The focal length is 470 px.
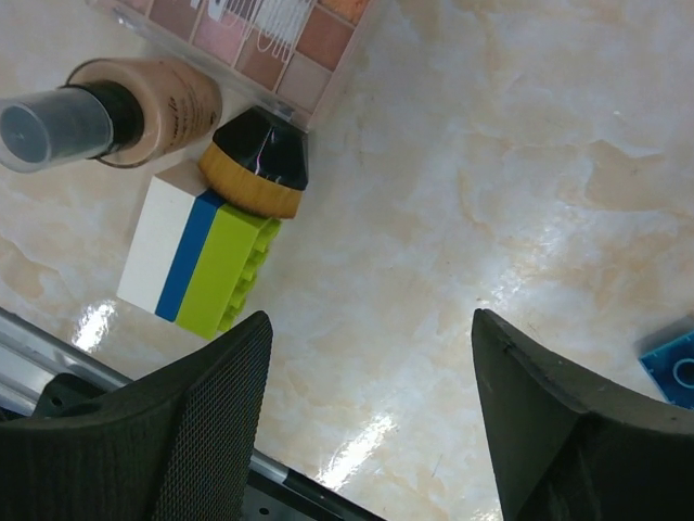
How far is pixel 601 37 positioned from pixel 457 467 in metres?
0.23

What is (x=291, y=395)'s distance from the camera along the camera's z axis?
270mm

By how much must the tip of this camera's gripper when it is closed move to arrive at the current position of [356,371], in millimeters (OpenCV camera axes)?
(-2, 41, 107)

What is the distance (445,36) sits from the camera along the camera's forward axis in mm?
184

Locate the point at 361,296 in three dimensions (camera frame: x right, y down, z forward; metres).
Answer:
(0.008, 0.018, 0.237)

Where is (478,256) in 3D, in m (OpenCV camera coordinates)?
(0.063, -0.002, 0.220)

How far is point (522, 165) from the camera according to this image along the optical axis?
0.657 ft

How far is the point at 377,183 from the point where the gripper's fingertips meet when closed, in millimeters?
84

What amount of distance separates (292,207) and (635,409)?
160mm

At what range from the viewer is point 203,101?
0.623ft

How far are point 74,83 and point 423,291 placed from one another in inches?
6.50

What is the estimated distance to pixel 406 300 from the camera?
235mm

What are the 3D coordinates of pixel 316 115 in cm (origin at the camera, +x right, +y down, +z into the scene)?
(-1.3, -6.2, 20.1)

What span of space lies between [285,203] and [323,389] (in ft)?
0.38

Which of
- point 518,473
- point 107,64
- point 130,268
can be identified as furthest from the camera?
point 130,268

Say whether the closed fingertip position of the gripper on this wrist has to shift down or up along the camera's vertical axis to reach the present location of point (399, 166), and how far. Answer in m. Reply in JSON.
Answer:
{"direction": "up", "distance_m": 0.061}

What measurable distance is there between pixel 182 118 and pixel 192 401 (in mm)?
121

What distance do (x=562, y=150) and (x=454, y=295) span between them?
8.3 centimetres

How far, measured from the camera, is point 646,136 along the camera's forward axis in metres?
0.19

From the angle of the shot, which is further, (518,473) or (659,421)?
(518,473)

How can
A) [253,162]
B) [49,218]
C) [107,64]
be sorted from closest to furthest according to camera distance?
[107,64] → [253,162] → [49,218]

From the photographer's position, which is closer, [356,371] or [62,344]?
[356,371]

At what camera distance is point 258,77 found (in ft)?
0.64

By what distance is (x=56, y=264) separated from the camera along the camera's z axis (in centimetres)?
25.5

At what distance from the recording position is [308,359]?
258 mm

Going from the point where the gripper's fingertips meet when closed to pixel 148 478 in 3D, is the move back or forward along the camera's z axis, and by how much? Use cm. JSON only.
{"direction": "back", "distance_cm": 8.0}

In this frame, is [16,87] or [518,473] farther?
[16,87]
